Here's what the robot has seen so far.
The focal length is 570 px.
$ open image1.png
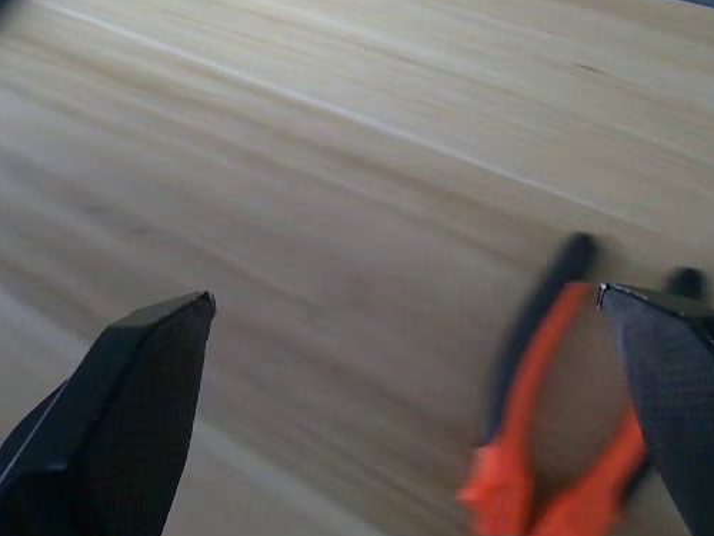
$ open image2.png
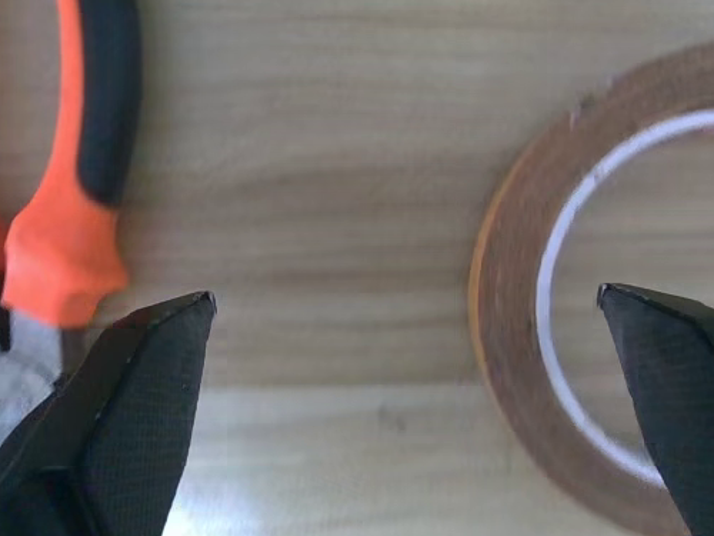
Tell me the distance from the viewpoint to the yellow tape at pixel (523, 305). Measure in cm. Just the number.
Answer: 13.4
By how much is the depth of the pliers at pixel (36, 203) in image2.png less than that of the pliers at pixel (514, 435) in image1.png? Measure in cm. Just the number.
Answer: 7.0
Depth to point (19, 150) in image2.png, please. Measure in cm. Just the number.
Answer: 12.7
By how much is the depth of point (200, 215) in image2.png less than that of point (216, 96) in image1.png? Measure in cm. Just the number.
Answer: 12.5
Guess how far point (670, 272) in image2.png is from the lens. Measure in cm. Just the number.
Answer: 13.8
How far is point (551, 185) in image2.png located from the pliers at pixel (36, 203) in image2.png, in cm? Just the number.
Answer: 11.5
